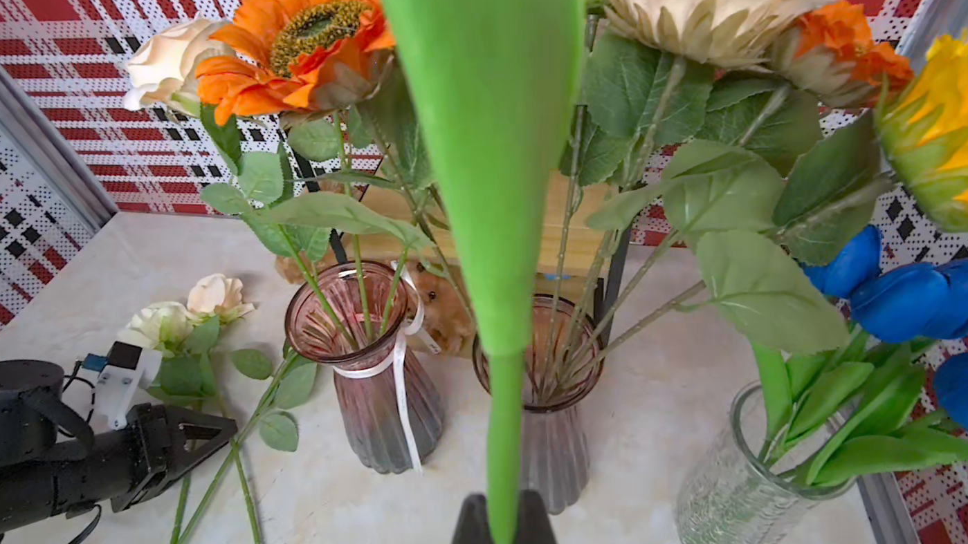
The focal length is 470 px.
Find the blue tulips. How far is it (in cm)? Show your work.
Position in the image: (921, 301)
Edges: (917, 263), (923, 337)
Apparent span = sqrt((923 - 917)^2 + (337 - 263)^2) = 74 px
Real span: about 3.6 cm
Distance = focal length * real span / apparent span = 470 * 3.6 / 74 = 22.9 cm
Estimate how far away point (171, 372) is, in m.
0.565
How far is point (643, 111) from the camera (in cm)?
24.8
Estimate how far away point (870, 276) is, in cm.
25.7
